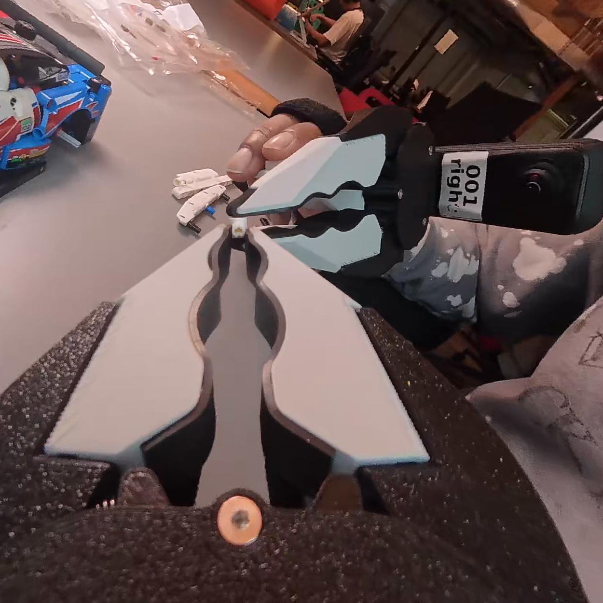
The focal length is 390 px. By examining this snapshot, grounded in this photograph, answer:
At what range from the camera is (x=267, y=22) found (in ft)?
7.705

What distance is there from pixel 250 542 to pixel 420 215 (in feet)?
0.753

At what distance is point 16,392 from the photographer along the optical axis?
0.068 meters

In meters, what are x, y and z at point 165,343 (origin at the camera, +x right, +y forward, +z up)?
(-0.030, 0.082, -0.009)

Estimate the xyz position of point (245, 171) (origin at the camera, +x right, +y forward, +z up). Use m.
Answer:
(-0.031, 0.198, 0.070)

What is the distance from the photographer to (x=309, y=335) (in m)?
0.090

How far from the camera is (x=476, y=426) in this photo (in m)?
0.077

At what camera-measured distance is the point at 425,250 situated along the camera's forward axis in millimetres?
369

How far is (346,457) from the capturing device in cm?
6.8

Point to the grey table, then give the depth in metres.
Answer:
(28, 308), 0.169 metres

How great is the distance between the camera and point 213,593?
0.047m

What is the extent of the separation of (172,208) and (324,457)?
27.7 centimetres

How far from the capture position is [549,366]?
300mm

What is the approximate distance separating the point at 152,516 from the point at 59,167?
27.5 cm

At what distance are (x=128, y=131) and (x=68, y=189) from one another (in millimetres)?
132
